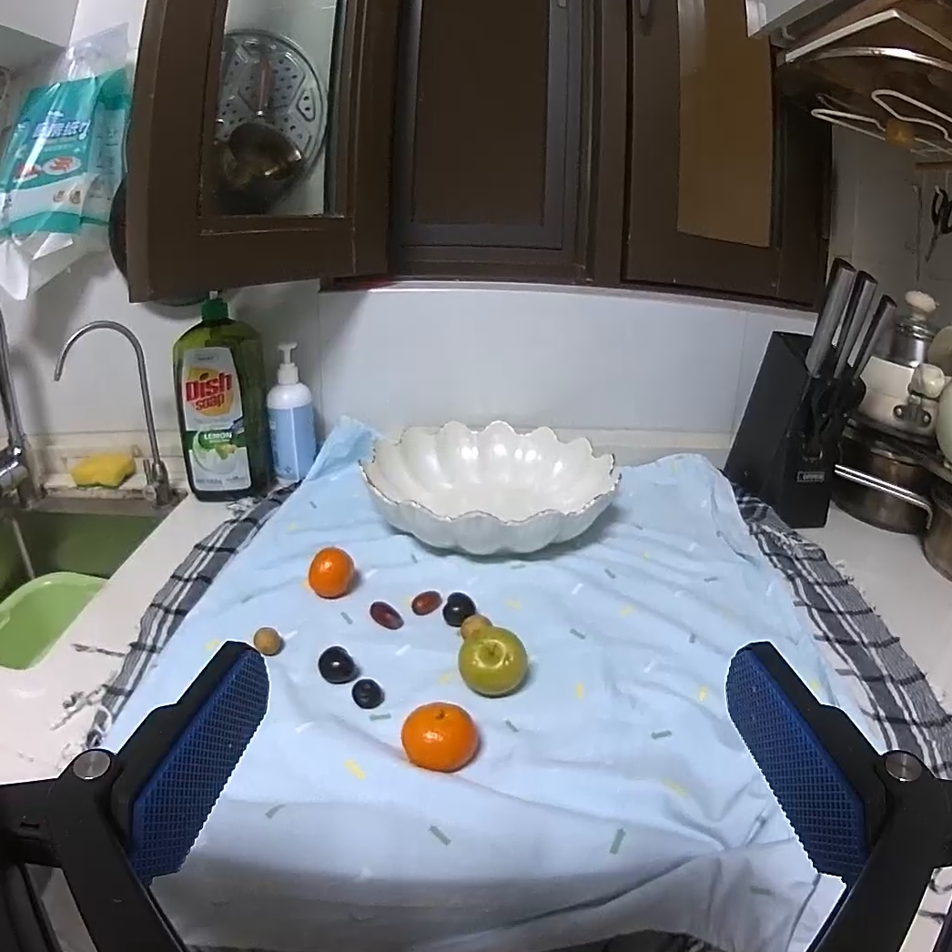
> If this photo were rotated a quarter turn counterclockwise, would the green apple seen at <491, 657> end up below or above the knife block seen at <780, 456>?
below
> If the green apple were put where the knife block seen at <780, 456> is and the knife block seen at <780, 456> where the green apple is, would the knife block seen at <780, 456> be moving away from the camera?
no
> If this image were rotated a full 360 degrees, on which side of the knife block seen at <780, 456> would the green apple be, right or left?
left
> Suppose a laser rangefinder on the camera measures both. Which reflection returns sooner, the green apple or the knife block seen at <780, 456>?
the green apple
